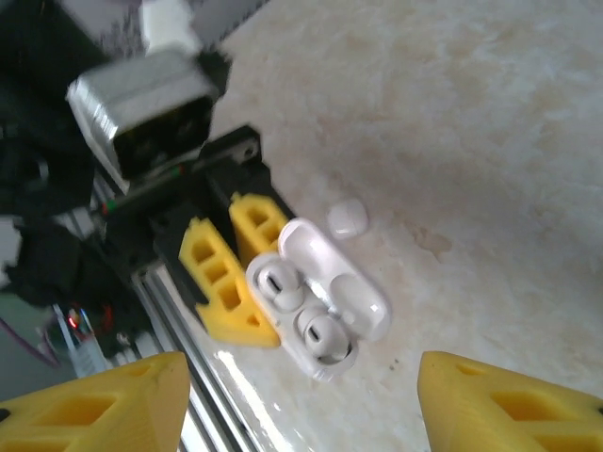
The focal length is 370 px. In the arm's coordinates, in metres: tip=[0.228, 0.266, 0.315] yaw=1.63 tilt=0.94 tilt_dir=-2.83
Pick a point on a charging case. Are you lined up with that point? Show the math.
Charging case: pixel (335, 286)
Spot straight below the gripper: (403, 396)
Gap right in the picture ≈ -0.002 m
Gap up in the picture ≈ 0.035 m
Picture right, in the arm's axes = (cos(yaw), sin(yaw)) = (cos(1.63), sin(1.63)) = (-0.059, 0.998)
Picture up, in the arm's axes = (-sin(yaw), cos(yaw)) = (-0.998, -0.059)
Move = gap right * picture right + gap up * picture up = -0.002 * (-0.059, 0.998) + 0.035 * (-0.998, -0.059) = (-0.035, -0.004) m
New position = tip + move = (0.228, 0.266) + (-0.035, -0.004) = (0.193, 0.262) m
Length of the move = sqrt((-0.035)^2 + (-0.004)^2) = 0.035 m
Lined up (within 0.02 m)? 0.035 >= 0.02, so no
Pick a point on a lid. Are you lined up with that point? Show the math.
Lid: pixel (363, 308)
Spot straight below the gripper: (403, 396)
Gap right in the picture ≈ 0.009 m (measured in the arm's xy plane; from this camera angle, the point appears left of the landing spot)
Gap up in the picture ≈ 0.027 m
Picture right, in the arm's axes = (cos(yaw), sin(yaw)) = (cos(1.63), sin(1.63)) = (-0.059, 0.998)
Picture up, in the arm's axes = (-sin(yaw), cos(yaw)) = (-0.998, -0.059)
Move = gap right * picture right + gap up * picture up = 0.009 * (-0.059, 0.998) + 0.027 * (-0.998, -0.059) = (-0.027, 0.007) m
New position = tip + move = (0.228, 0.266) + (-0.027, 0.007) = (0.201, 0.273) m
Length of the move = sqrt((-0.027)^2 + 0.007^2) = 0.028 m
Lined up (within 0.02 m)? 0.028 >= 0.02, so no
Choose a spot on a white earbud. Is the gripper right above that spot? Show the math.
White earbud: pixel (279, 282)
Spot straight below the gripper: (403, 396)
Gap right in the picture ≈ -0.023 m
Gap up in the picture ≈ 0.037 m
Picture right, in the arm's axes = (cos(yaw), sin(yaw)) = (cos(1.63), sin(1.63)) = (-0.059, 0.998)
Picture up, in the arm's axes = (-sin(yaw), cos(yaw)) = (-0.998, -0.059)
Move = gap right * picture right + gap up * picture up = -0.023 * (-0.059, 0.998) + 0.037 * (-0.998, -0.059) = (-0.036, -0.025) m
New position = tip + move = (0.228, 0.266) + (-0.036, -0.025) = (0.192, 0.241) m
Length of the move = sqrt((-0.036)^2 + (-0.025)^2) = 0.044 m
Lined up (within 0.02 m)? 0.044 >= 0.02, so no
